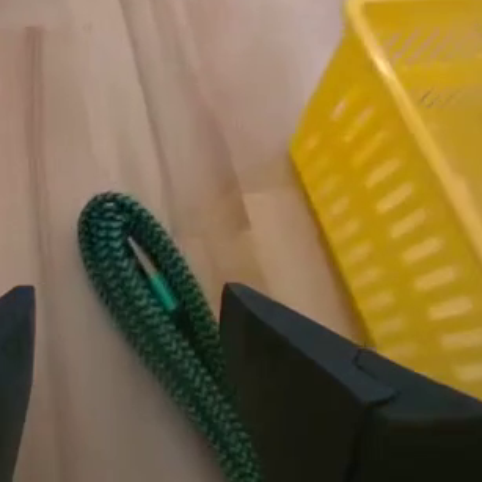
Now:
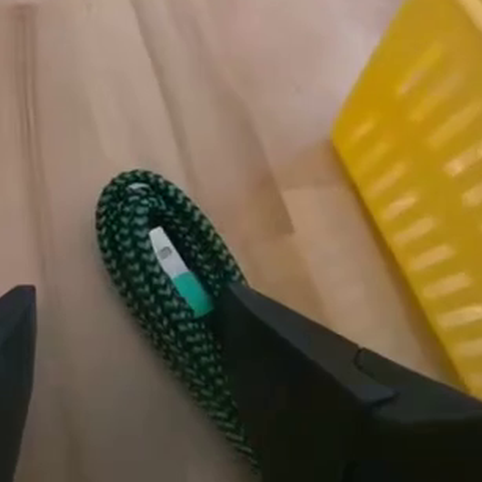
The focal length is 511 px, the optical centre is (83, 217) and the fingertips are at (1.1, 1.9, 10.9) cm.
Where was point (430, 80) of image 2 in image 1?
[354, 112]
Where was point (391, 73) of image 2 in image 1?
[329, 101]
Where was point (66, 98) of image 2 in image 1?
[66, 110]
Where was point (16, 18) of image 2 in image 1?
[26, 39]
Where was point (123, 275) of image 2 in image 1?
[100, 280]
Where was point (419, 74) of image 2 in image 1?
[345, 106]
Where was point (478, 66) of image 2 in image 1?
[382, 106]
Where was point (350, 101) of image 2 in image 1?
[303, 118]
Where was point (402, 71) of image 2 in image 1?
[334, 102]
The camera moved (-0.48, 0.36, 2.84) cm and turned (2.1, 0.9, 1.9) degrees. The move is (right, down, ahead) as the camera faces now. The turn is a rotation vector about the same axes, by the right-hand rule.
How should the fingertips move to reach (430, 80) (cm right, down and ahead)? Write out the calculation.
Same point in image 1: (354, 112)
Lens distortion: small
With the camera's turn undone = (354, 112) rotated by (-2.1, -0.9, -1.9) degrees = (339, 124)
Disparity in x = 339 - 430 = -91 px
Pixels from centre = 339 - 83 = 256 px
Depth = (focal length * move right - pixels from centre * move ahead) / disparity = (511 * (-0.48) - 256 * 2.84) / (-91) = (-245.28 - 727.04) / (-91) = -972.32 / (-91) = 10.7 cm
Right of the camera = (x - centre x) * depth / focal length = (430 - 83) * 10.7 / 511 = 7.3 cm
Down from the camera = (y - centre y) * depth / focal length = (80 - 217) * 10.7 / 511 = -2.9 cm
Offset = (right, down, depth) - fingertips = (7.3, -2.9, 10.7) - (1.1, 1.9, 10.9) = (6.2, -4.8, -0.2) cm
Would the fingertips close on that exact spot? no
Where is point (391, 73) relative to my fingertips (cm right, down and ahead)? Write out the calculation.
Same point in image 1: (329, 101)
Lens distortion: small
With the camera's turn undone = (329, 101) rotated by (-2.1, -0.9, -1.9) degrees = (314, 113)
Disparity in x = 314 - 391 = -77 px
Pixels from centre = 314 - 83 = 231 px
Depth = (focal length * move right - pixels from centre * move ahead) / disparity = (511 * (-0.48) - 231 * 2.84) / (-77) = (-245.28 - 656.04) / (-77) = -901.32 / (-77) = 11.7 cm
Right of the camera = (x - centre x) * depth / focal length = (391 - 83) * 11.7 / 511 = 7.1 cm
Down from the camera = (y - centre y) * depth / focal length = (73 - 217) * 11.7 / 511 = -3.3 cm
Offset = (right, down, depth) - fingertips = (7.1, -3.3, 11.7) - (1.1, 1.9, 10.9) = (6.0, -5.2, 0.8) cm
Would the fingertips close on that exact spot? no
